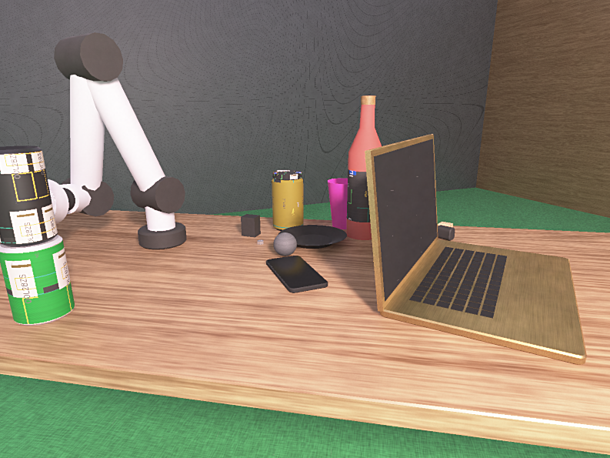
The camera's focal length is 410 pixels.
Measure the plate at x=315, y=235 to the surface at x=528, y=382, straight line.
54.3 cm
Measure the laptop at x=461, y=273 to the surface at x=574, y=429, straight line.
32.2 cm
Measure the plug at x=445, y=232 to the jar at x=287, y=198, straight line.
35.6 cm
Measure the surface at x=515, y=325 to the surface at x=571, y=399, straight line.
12.1 cm
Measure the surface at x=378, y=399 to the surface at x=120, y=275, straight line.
50.4 cm
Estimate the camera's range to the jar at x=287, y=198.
92.5 cm
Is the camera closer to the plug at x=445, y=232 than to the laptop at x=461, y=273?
nope
